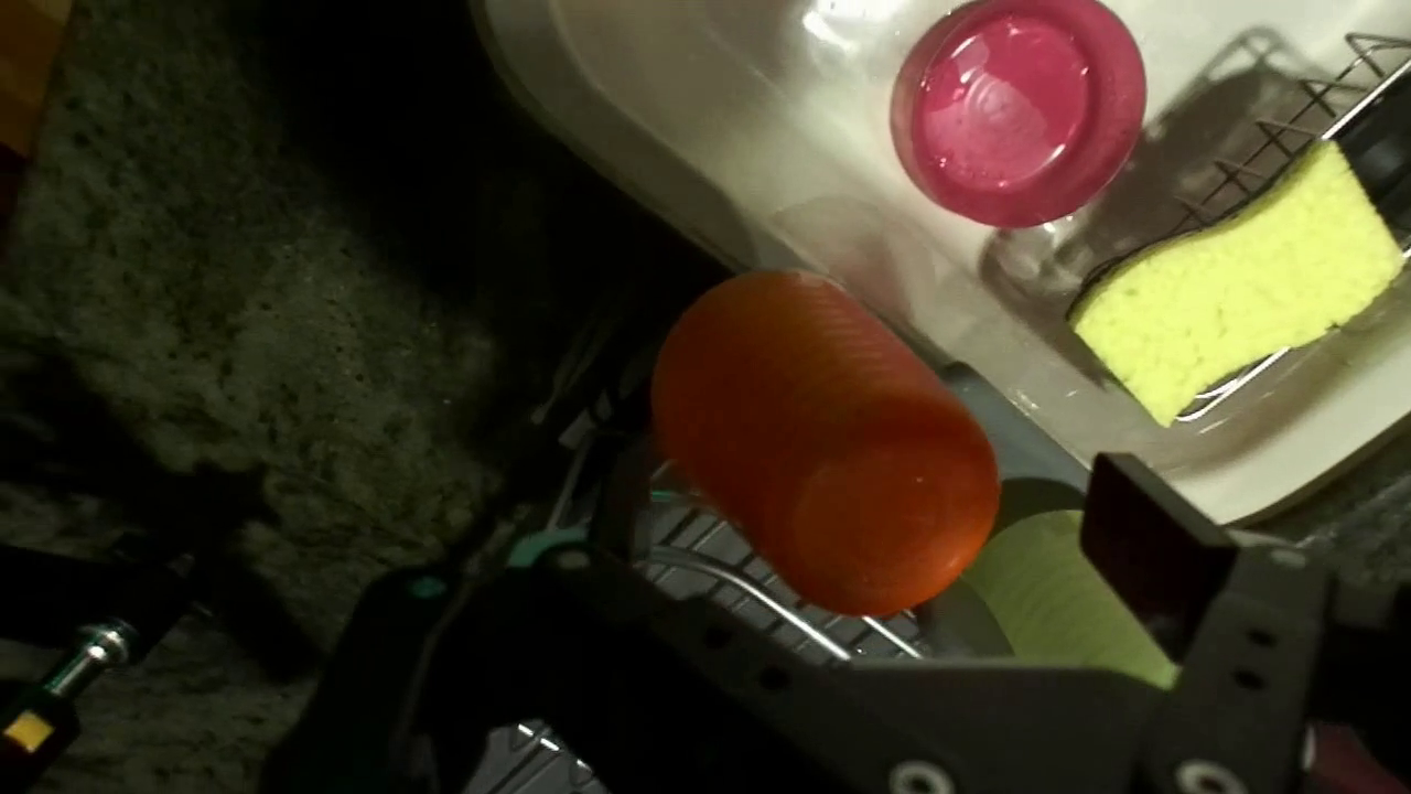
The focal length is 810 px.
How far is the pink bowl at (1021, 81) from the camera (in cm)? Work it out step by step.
Actual size ~ 12.9 cm
Opposite edges: (892, 113), (1142, 113)
Size in the image = 1142 - 892 = 250 px
Distance = focal length * actual size / size in the image = 810 * 12.9 / 250 = 41.8 cm
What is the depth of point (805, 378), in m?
0.187
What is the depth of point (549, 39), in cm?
29.9
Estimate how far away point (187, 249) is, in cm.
31.5
